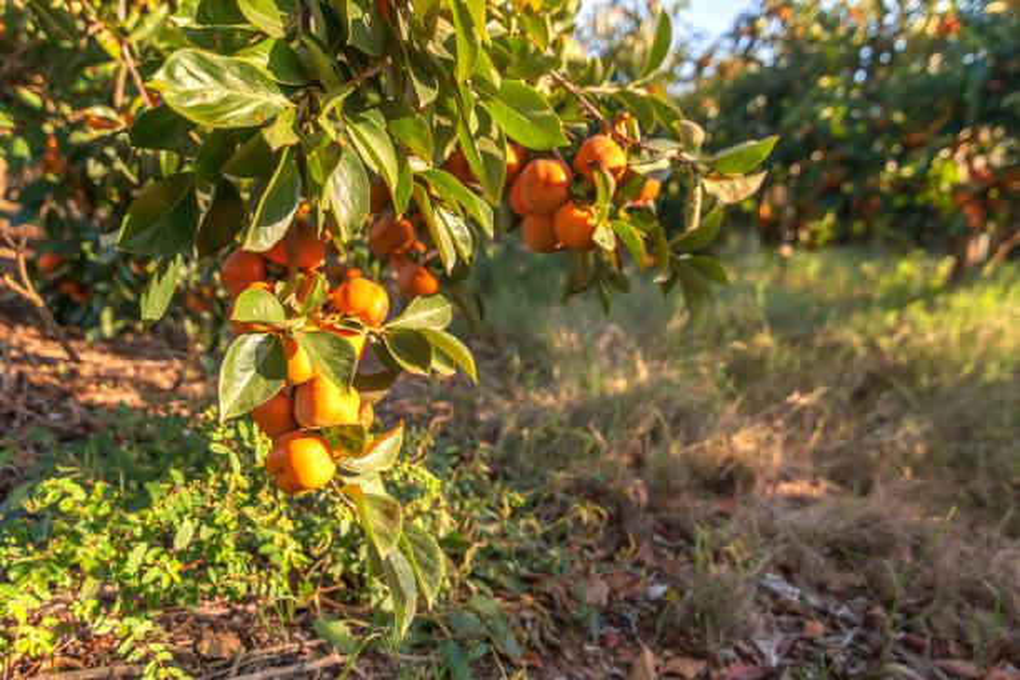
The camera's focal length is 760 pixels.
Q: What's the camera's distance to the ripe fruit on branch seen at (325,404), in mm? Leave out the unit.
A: 769
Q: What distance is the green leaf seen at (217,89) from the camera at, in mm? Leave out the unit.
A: 630
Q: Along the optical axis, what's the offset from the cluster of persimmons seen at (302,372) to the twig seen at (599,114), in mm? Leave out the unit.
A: 264
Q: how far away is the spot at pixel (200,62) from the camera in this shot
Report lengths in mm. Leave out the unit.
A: 623
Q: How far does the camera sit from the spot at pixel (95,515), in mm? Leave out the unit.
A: 1037
